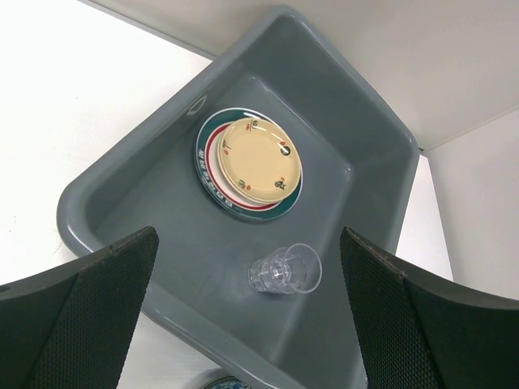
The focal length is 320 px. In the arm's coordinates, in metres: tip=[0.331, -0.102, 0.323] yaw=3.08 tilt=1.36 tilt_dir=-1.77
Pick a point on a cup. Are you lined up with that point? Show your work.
Cup: pixel (293, 269)
Where the gripper would land, going straight down: (121, 301)
Error right in the image ≈ 0.200 m
Error up in the image ≈ 0.048 m
Image right, in the arm's axes = (cos(yaw), sin(yaw)) = (cos(3.08), sin(3.08)) = (-0.998, 0.062)
Image up, in the arm's axes = (-sin(yaw), cos(yaw)) = (-0.062, -0.998)
Move = error right × image right + error up × image up = 0.200 × (-0.998, 0.062) + 0.048 × (-0.062, -0.998) = (-0.203, -0.036) m
Goal = tip + move = (0.331, -0.102) + (-0.203, -0.036) = (0.128, -0.138) m
Distance to move = √((-0.203)² + (-0.036)²) = 0.206 m
Lined up (within 0.02 m)? 0.206 ≥ 0.02, so no
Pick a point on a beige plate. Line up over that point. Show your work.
Beige plate: pixel (258, 157)
Where the gripper would land, going straight down: (121, 301)
Error right in the image ≈ 0.169 m
Error up in the image ≈ 0.242 m
Image right, in the arm's axes = (cos(yaw), sin(yaw)) = (cos(3.08), sin(3.08)) = (-0.998, 0.062)
Image up, in the arm's axes = (-sin(yaw), cos(yaw)) = (-0.062, -0.998)
Move = error right × image right + error up × image up = 0.169 × (-0.998, 0.062) + 0.242 × (-0.062, -0.998) = (-0.184, -0.231) m
Goal = tip + move = (0.331, -0.102) + (-0.184, -0.231) = (0.147, -0.333) m
Distance to move = √((-0.184)² + (-0.231)²) = 0.295 m
Already lined up (within 0.02 m)? 0.295 ≥ 0.02, so no
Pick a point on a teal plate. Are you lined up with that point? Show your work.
Teal plate: pixel (220, 119)
Where the gripper would land, going straight down: (121, 301)
Error right in the image ≈ 0.095 m
Error up in the image ≈ 0.289 m
Image right, in the arm's axes = (cos(yaw), sin(yaw)) = (cos(3.08), sin(3.08)) = (-0.998, 0.062)
Image up, in the arm's axes = (-sin(yaw), cos(yaw)) = (-0.062, -0.998)
Move = error right × image right + error up × image up = 0.095 × (-0.998, 0.062) + 0.289 × (-0.062, -0.998) = (-0.113, -0.283) m
Goal = tip + move = (0.331, -0.102) + (-0.113, -0.283) = (0.218, -0.385) m
Distance to move = √((-0.113)² + (-0.283)²) = 0.305 m
Lined up (within 0.02 m)? 0.305 ≥ 0.02, so no
